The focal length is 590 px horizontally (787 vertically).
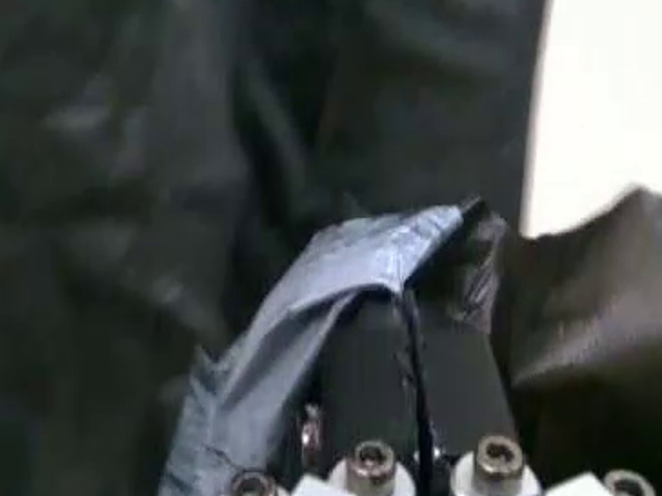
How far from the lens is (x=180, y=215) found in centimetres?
25.0

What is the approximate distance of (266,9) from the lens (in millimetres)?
266

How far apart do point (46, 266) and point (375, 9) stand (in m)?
0.180

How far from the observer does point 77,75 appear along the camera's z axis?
0.708ft

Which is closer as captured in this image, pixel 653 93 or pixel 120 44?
pixel 120 44

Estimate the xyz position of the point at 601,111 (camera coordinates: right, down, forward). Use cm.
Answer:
(21.8, -8.2, 47.8)

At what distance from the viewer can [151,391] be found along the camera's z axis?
248 mm

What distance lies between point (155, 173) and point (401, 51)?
14.3cm

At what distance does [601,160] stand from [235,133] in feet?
1.131

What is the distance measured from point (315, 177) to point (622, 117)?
32.6 cm

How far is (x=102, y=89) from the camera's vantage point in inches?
8.75

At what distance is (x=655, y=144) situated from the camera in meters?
0.521

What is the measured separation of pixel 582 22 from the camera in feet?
1.494

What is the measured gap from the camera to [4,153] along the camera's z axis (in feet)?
0.672

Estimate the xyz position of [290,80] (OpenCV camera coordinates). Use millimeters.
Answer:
(-19, -57, 279)

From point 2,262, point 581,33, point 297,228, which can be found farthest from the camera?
point 581,33

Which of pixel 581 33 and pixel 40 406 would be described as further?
pixel 581 33

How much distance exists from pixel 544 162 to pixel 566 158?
0.087ft

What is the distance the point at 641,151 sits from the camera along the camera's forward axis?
0.511m

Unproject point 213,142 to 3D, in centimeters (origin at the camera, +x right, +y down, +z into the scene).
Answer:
(-5.0, -3.3, 25.7)

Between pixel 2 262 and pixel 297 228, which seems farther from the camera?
pixel 297 228

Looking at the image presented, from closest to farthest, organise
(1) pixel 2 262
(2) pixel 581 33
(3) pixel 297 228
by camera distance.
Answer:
1. (1) pixel 2 262
2. (3) pixel 297 228
3. (2) pixel 581 33

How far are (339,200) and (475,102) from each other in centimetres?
10.6
